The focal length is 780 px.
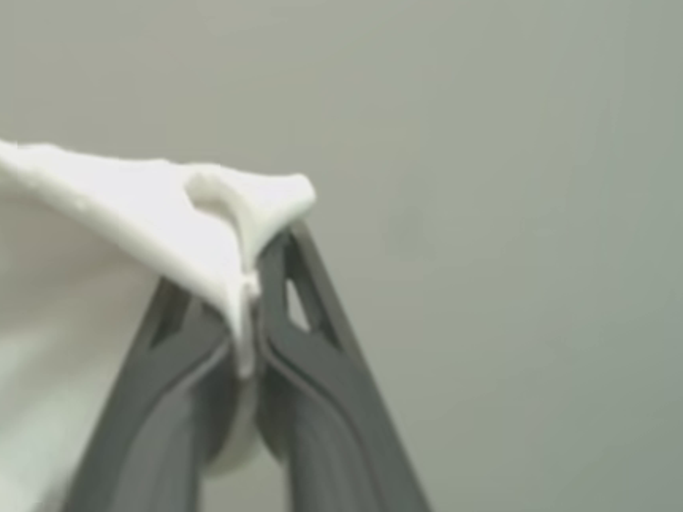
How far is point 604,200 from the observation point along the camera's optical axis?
497mm

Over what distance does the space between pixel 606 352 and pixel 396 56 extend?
0.772 ft

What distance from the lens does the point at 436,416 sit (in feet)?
1.815

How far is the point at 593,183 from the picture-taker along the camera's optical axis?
1.616ft

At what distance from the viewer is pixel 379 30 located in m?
0.444

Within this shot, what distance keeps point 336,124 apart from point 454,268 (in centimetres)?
12.1

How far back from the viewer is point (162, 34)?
42.7cm

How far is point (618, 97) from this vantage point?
1.547 feet

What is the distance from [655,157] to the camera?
0.487 meters

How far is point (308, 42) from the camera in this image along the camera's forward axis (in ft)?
1.447

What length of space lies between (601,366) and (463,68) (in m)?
0.216

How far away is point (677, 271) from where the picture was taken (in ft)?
1.700

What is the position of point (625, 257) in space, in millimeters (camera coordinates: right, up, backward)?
(172, 1, -513)

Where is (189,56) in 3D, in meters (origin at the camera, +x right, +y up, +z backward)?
(-0.087, 0.114, -0.433)

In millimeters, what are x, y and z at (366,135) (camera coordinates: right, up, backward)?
(15, 72, -469)
